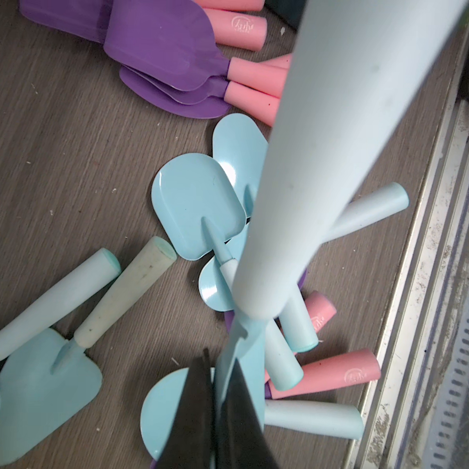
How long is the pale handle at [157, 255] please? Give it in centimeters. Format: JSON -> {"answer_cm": 10.3}
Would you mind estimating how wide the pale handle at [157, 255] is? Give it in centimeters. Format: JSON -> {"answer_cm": 2.2}
